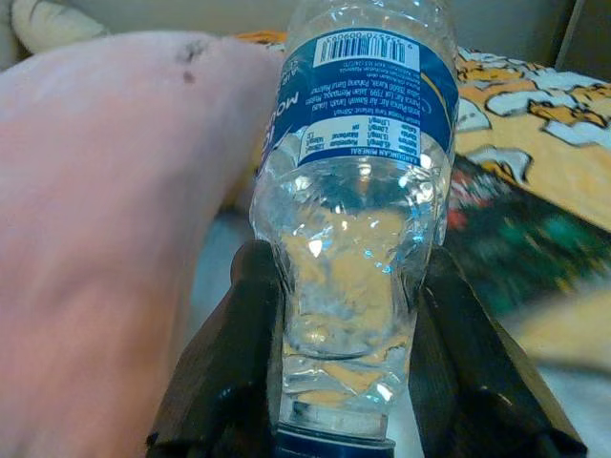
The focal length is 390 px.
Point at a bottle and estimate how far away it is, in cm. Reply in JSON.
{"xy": [348, 205], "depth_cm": 9.1}
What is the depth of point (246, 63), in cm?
34.1
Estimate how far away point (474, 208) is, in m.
0.319
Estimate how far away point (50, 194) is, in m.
0.178
